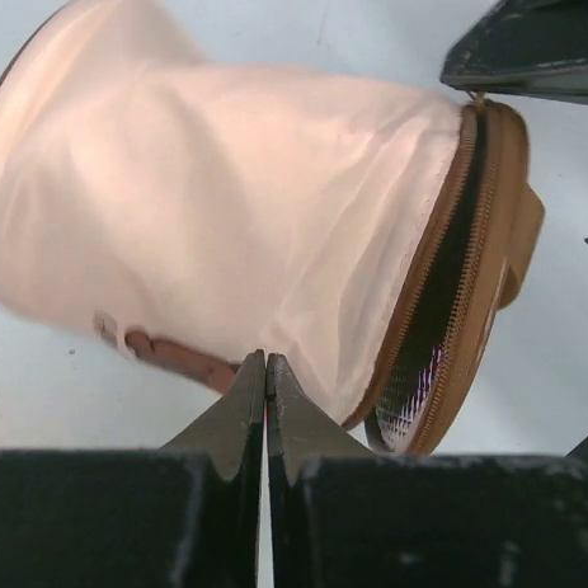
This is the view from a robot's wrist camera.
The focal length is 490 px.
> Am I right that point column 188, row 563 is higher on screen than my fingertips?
no
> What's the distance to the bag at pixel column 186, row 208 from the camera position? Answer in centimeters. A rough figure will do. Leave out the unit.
19
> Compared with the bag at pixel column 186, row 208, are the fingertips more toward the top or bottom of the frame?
bottom
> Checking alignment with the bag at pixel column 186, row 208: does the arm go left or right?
left
